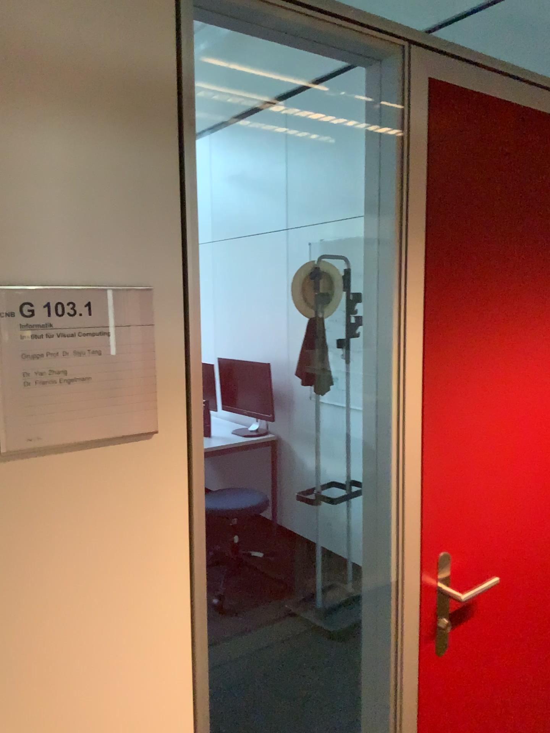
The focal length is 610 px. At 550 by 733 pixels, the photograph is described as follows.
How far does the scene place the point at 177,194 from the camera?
89 centimetres

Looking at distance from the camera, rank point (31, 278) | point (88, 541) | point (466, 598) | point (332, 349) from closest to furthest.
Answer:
point (31, 278)
point (88, 541)
point (466, 598)
point (332, 349)

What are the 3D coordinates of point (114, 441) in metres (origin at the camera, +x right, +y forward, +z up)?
(-0.23, 0.86, -0.12)

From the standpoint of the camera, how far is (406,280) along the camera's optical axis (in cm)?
118

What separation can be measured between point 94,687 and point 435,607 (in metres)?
0.75

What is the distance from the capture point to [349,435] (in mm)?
3721

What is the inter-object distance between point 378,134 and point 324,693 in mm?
2332

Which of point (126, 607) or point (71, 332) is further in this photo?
point (126, 607)

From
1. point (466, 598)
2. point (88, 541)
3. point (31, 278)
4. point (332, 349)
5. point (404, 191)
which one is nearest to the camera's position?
point (31, 278)

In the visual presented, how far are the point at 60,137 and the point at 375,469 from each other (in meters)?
0.84

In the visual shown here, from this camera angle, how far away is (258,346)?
4.51 m

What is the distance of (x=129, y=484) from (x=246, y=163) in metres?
3.99

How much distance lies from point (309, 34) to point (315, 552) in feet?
11.4

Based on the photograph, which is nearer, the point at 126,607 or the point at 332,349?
the point at 126,607

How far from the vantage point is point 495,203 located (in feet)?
4.31

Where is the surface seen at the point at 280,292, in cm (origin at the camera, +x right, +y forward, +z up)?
(5, 425, 46)

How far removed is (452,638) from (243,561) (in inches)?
66.2

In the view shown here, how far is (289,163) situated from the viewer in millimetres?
4047

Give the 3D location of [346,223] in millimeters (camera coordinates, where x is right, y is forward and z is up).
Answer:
(429, 3584, 796)

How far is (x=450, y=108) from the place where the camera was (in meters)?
1.21

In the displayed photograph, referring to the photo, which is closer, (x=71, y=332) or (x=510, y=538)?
(x=71, y=332)

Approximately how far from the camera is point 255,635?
3.02m

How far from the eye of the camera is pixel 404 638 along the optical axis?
1.27m
